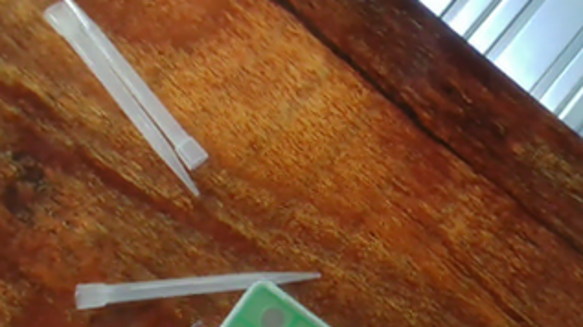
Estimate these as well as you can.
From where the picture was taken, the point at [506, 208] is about 0.541 m away.
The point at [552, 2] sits 0.561 m from the camera.
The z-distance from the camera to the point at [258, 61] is 0.550 m.
